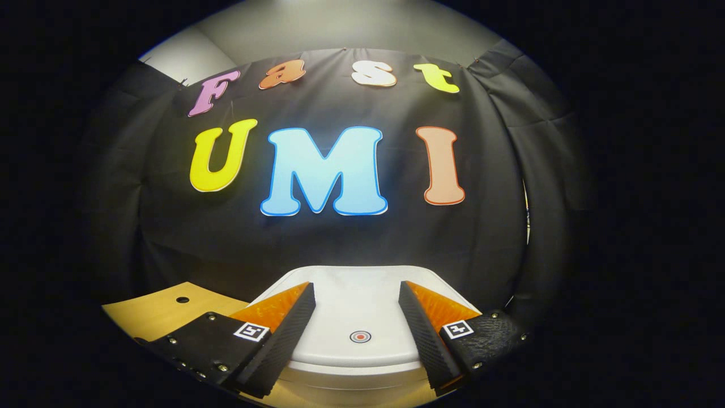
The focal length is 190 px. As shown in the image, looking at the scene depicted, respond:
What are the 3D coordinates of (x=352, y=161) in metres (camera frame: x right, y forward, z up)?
(-0.021, 0.488, 0.148)

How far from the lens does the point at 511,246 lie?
50.0 centimetres

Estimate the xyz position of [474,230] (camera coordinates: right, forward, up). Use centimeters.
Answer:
(38.4, 51.5, -8.4)

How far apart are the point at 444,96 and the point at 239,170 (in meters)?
0.831

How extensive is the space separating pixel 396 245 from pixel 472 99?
79.2 centimetres

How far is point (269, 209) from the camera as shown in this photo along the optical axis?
0.467m

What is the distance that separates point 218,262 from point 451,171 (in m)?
0.848

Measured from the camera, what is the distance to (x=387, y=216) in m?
0.490

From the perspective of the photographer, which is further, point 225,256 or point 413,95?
point 413,95

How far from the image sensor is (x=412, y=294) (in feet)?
0.412

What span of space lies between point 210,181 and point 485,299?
1131 mm

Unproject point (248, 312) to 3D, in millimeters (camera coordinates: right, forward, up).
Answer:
(-70, 80, -75)

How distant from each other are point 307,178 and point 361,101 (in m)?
0.361

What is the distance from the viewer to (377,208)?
0.481 m

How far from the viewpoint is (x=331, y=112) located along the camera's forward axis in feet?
1.678

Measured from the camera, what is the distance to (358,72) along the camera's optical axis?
0.543 metres

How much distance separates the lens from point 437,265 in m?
0.501

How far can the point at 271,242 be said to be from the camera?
0.466 meters

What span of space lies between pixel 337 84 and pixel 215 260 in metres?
0.843
